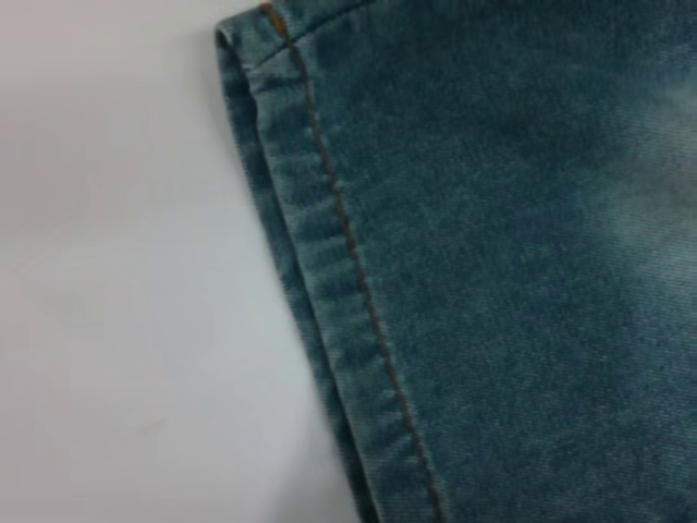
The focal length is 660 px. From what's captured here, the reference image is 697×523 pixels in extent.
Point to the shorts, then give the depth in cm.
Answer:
(327, 284), 19.3 cm

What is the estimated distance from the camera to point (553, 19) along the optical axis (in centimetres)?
19.2

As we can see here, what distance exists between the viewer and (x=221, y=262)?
0.197 m

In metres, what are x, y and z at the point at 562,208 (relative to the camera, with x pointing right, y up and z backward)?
(0.063, 0.016, -0.191)

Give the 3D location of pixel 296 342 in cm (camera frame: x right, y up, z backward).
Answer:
(-1.3, -2.3, -19.6)

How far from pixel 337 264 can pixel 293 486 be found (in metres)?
0.066

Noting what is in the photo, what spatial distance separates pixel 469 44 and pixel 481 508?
13.2cm

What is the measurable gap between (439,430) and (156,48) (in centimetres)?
14.0

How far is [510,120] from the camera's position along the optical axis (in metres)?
0.192

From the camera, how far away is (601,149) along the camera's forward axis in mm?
190

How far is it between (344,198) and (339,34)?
46 millimetres

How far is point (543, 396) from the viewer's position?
0.189m

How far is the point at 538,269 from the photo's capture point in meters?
0.191

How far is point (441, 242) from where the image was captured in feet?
0.630

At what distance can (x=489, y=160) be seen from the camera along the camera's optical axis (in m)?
0.192
